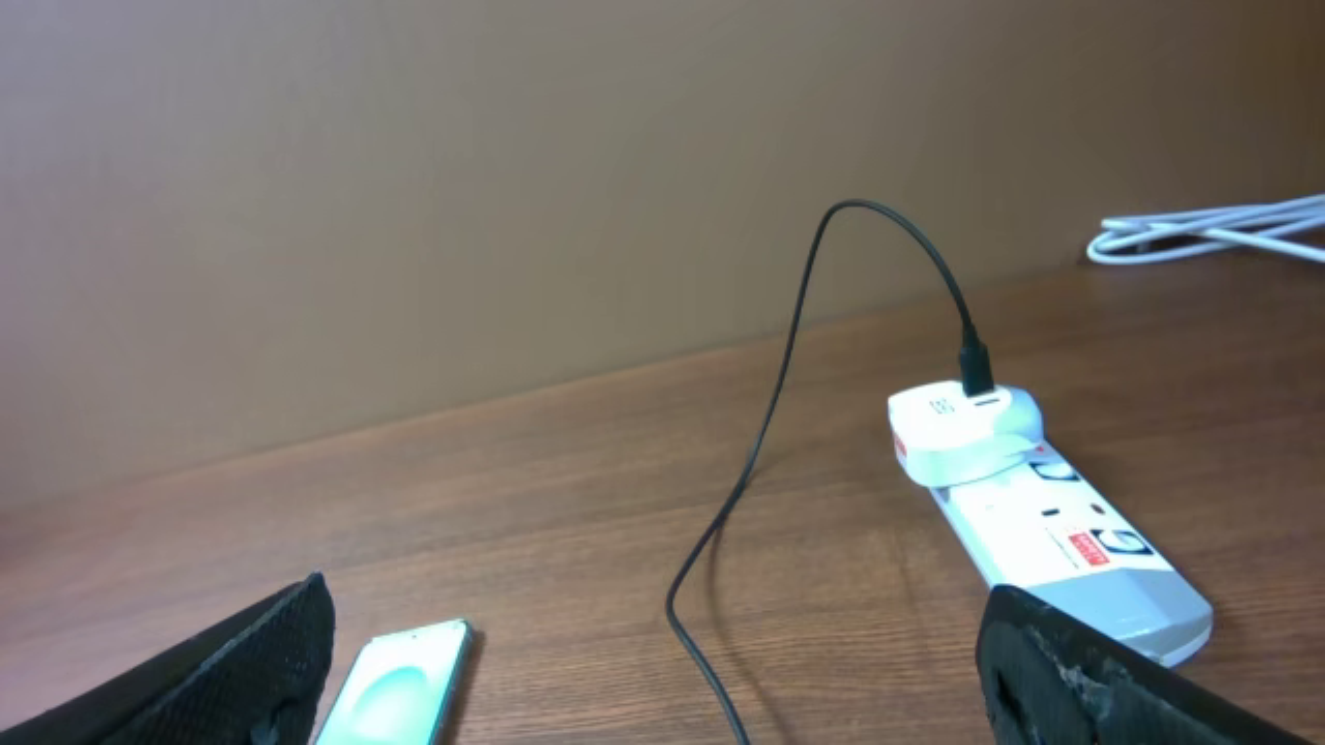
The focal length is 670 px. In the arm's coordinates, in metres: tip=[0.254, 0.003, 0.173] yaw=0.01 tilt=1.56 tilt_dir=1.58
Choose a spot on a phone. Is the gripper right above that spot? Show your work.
Phone: pixel (394, 700)
Spot straight below the gripper: below the picture
Offset right in the picture ≈ -0.187 m
Offset up in the picture ≈ 0.163 m
Picture right, in the arm's axes = (cos(yaw), sin(yaw)) = (cos(0.01), sin(0.01)) = (1.000, 0.010)
Picture up, in the arm's axes = (-sin(yaw), cos(yaw)) = (-0.010, 1.000)
Move = offset right * picture right + offset up * picture up = -0.187 * (1.000, 0.010) + 0.163 * (-0.010, 1.000) = (-0.189, 0.161) m
Target = tip + move = (0.254, 0.003) + (-0.189, 0.161) = (0.065, 0.164) m
Distance to move = sqrt((-0.189)^2 + 0.161^2) = 0.248 m
Lined up (within 0.02 m)? 0.248 >= 0.02, so no
